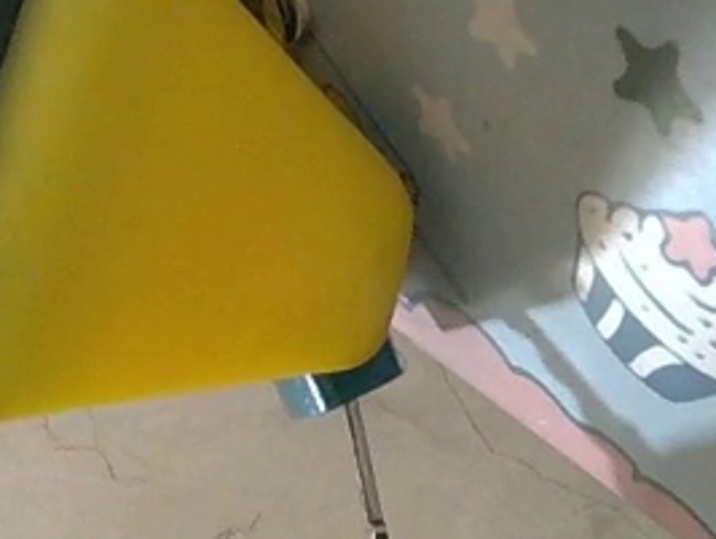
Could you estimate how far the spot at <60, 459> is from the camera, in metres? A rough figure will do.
About 0.24 metres.
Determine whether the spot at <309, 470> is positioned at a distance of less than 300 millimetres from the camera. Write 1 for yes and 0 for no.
1
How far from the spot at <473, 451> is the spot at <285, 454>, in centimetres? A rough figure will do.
About 4 centimetres.
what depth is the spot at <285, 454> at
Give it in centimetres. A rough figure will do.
About 20 centimetres.
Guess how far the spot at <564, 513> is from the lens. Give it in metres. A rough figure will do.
About 0.16 metres.
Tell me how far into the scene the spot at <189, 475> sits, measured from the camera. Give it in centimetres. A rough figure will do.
About 21 centimetres.
